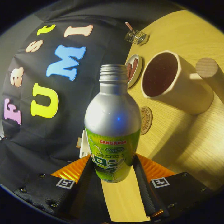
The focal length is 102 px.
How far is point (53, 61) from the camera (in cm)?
64.0
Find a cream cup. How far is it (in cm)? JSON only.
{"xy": [176, 82], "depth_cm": 8.4}
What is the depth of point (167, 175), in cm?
7.6
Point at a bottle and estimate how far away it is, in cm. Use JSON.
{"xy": [113, 124], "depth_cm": 8.4}
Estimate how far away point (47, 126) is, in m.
0.773
